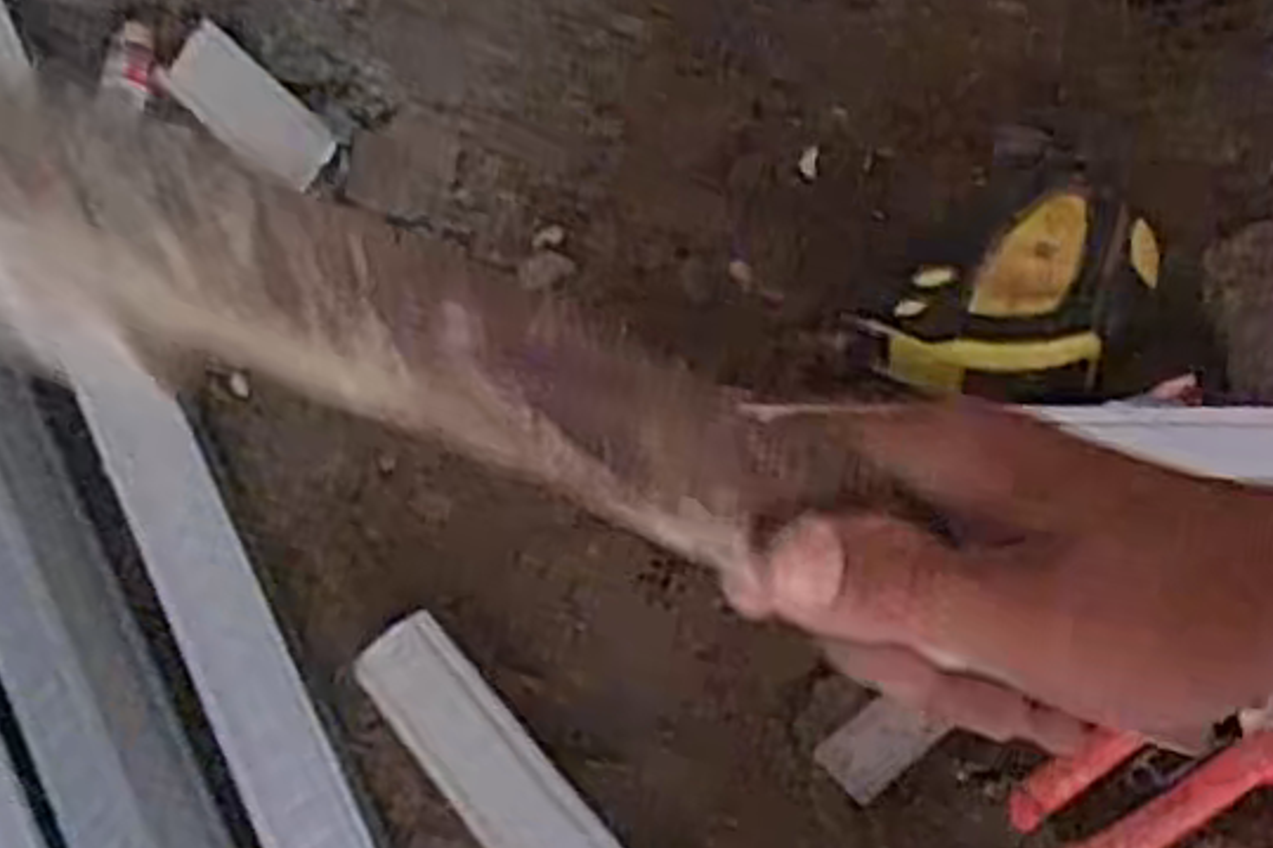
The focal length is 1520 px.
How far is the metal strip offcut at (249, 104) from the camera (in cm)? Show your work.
Opposite edges: (180, 47), (322, 175)
True span ≈ 7.9 cm
Apparent span = √((322 − 180)² + (175 − 47)²) = 191 px
Depth = focal length × true span ÷ apparent span = 1520 × 7.9 ÷ 191 = 62.9 cm
